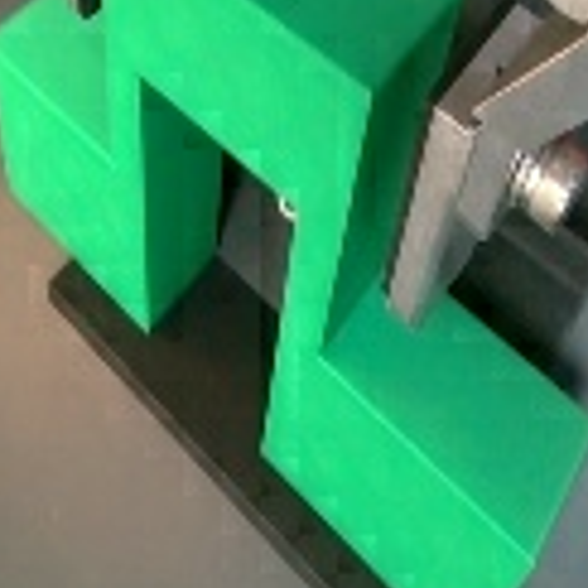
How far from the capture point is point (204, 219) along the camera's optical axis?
0.689 ft

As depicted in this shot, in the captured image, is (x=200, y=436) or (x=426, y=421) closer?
(x=426, y=421)

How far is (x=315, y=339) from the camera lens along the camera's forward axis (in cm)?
15.7

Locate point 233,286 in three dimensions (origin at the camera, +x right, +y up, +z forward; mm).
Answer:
(-18, 2, 221)

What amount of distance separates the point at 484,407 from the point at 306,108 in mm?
65

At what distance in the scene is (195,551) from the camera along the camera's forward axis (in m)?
0.242

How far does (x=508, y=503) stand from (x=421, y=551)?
2.6cm

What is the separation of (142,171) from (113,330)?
49mm

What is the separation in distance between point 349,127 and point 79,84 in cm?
9.3

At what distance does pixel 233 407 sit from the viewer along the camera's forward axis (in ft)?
0.665

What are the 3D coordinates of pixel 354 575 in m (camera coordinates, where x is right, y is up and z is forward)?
(0.014, -0.051, 0.187)

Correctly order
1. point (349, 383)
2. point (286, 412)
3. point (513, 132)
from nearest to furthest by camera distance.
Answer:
1. point (513, 132)
2. point (349, 383)
3. point (286, 412)

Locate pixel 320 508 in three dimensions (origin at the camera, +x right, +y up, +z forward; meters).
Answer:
(0.006, -0.040, 0.191)

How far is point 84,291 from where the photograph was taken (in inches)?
8.37

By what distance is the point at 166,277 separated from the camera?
20.4 centimetres

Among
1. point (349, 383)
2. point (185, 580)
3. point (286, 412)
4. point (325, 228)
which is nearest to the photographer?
point (325, 228)

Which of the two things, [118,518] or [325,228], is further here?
[118,518]

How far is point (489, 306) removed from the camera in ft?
0.655

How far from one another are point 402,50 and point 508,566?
3.09 inches

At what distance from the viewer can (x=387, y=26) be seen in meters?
0.123

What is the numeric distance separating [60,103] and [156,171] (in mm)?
30

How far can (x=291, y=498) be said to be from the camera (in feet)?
0.637

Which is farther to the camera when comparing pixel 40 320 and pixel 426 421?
pixel 40 320
